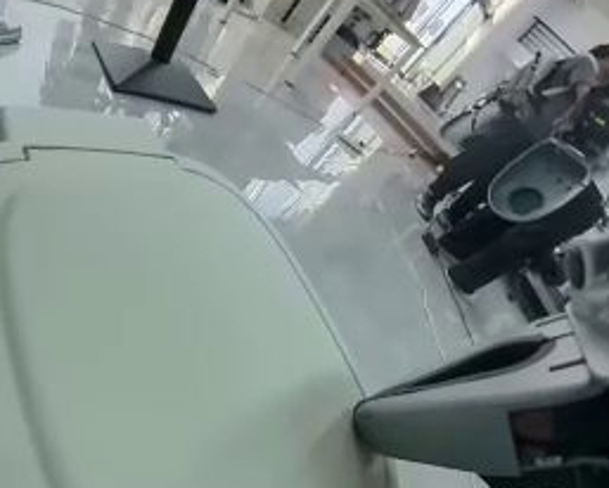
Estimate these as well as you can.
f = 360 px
Input: What's the distance from my viewpoint to the surface at (209,126)? Report lengths in m.
Output: 1.21
Input: depth of the surface at (240,159)
Report lengths in m.
Output: 1.18
Input: Looking at this photo, what's the depth of the surface at (325,200)? Report lengths in m.
Output: 1.40
Input: Depth to the surface at (427,169), please. Report lengths in m.
Output: 3.60
Input: Report the depth value at the surface at (266,20). Report lengths in m.
Output: 3.93
